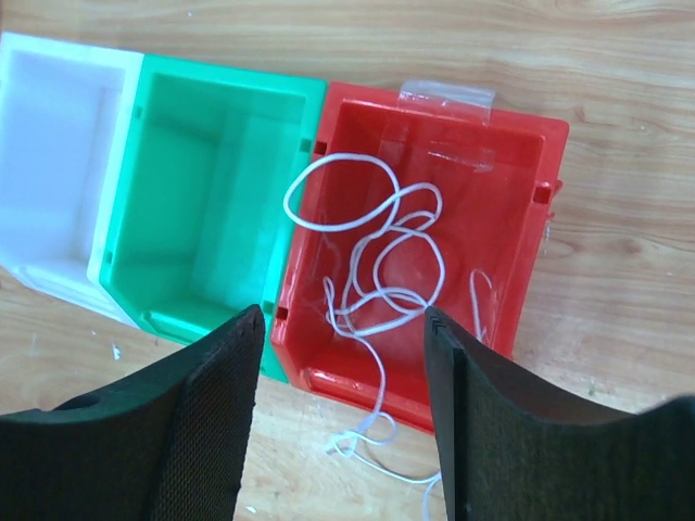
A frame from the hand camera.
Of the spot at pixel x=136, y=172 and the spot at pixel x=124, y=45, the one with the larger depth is the spot at pixel x=124, y=45.
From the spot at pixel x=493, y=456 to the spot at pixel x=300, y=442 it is 288 millimeters.
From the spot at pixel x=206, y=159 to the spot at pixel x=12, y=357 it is 273 millimeters.
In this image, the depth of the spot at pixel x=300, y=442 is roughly 336 millimeters.
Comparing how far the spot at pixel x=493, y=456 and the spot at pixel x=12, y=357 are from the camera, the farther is the spot at pixel x=12, y=357.
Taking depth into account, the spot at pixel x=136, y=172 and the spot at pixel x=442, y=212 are 190 millimeters apart.
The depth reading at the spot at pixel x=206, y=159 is 340 millimeters.
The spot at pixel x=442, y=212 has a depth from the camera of 297 millimeters.
